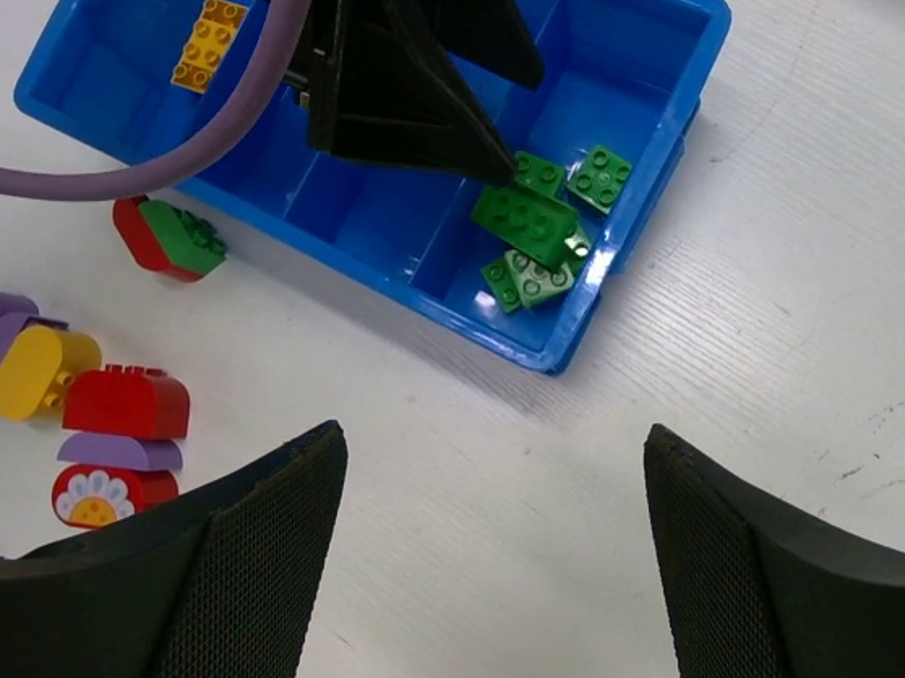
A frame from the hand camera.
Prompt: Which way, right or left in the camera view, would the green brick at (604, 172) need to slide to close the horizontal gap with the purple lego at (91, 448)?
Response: left

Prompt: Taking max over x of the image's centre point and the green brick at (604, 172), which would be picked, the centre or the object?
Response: the object

